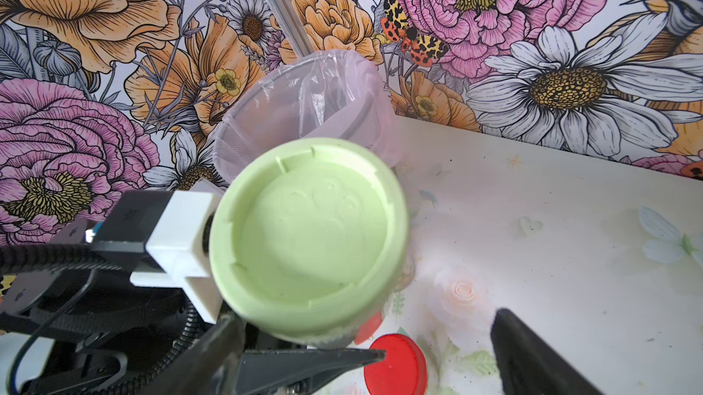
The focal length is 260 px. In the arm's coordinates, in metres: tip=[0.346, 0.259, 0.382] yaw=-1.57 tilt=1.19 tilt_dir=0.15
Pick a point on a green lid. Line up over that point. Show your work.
Green lid: pixel (312, 239)
Spot straight below the gripper: (369, 321)
Offset right in the image ≈ -0.021 m
Offset up in the image ≈ 0.028 m
Image right, in the arm's axes = (cos(yaw), sin(yaw)) = (cos(-1.57), sin(-1.57)) = (0.001, -1.000)
Image up, in the arm's axes = (-sin(yaw), cos(yaw)) = (1.000, 0.001)
Move = offset right × image right + offset up × image up = -0.021 × (0.001, -1.000) + 0.028 × (1.000, 0.001) = (0.028, 0.021) m
New position = tip + move = (0.346, 0.259) + (0.028, 0.021) = (0.374, 0.280) m
Distance to move = √(0.028² + 0.021²) = 0.035 m
Already lined up (within 0.02 m)? 0.035 ≥ 0.02, so no
